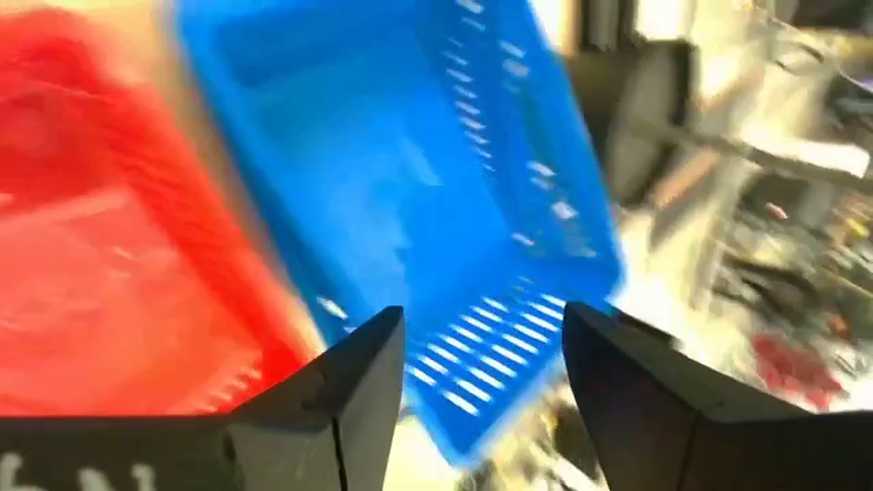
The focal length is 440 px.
Q: How far do the arm's fingertips sit from the red basket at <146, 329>, in cm?
A: 15.5 cm.
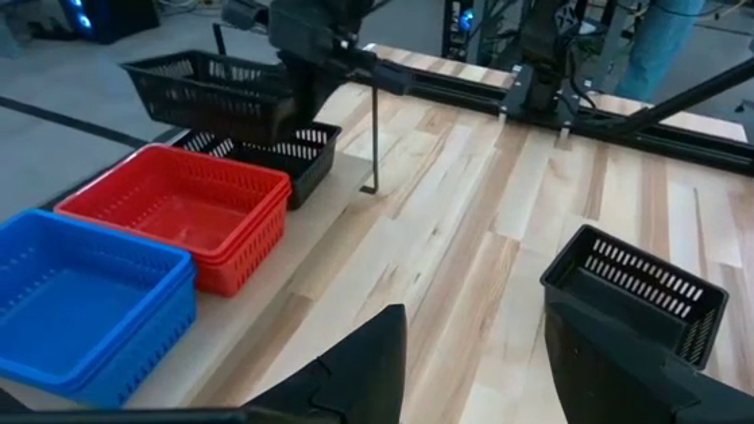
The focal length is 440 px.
Q: How far do the arm's fingertips sit from the black basket at <603, 276>, in cm?
A: 43.9 cm.
